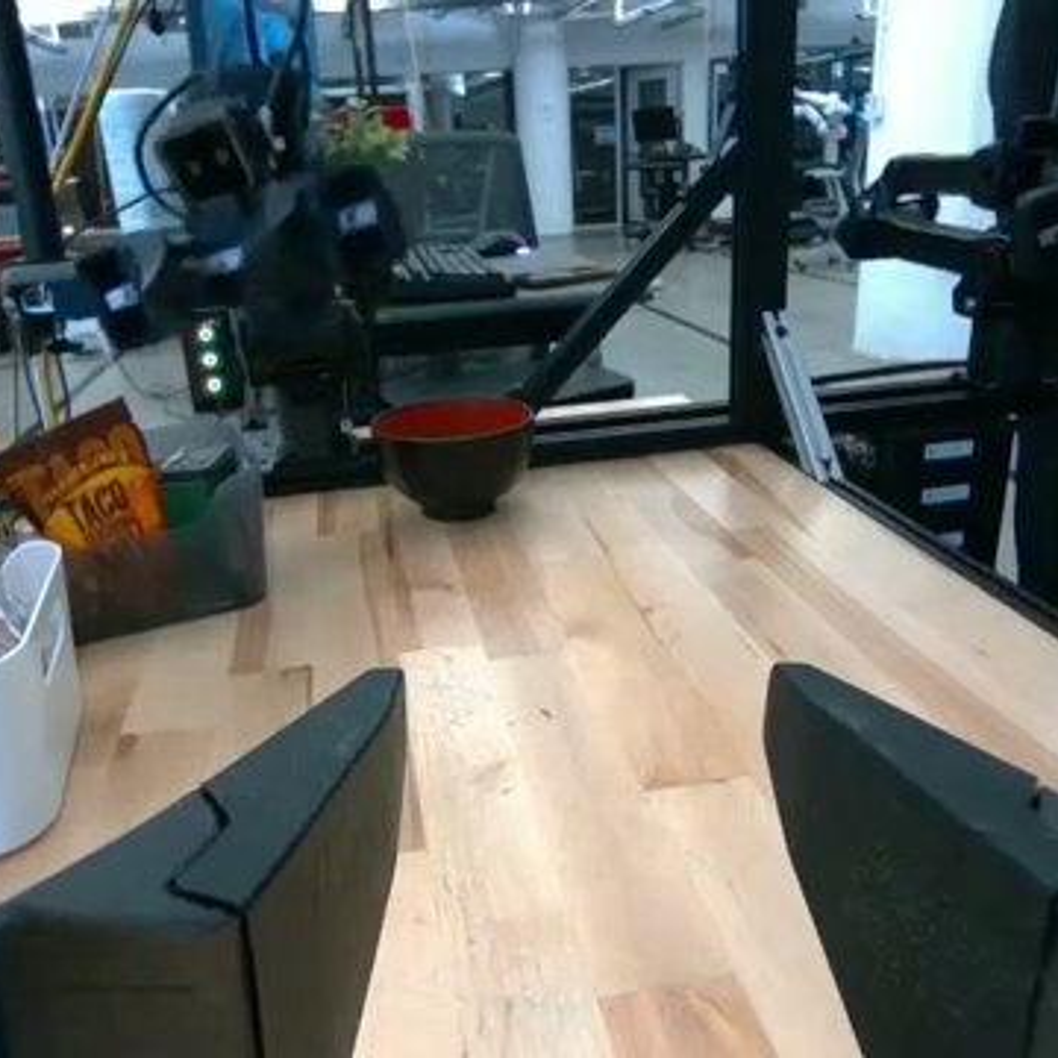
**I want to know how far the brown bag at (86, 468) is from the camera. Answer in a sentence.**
The brown bag at (86, 468) appears at a camera distance of 0.505m.

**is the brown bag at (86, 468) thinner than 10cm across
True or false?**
True

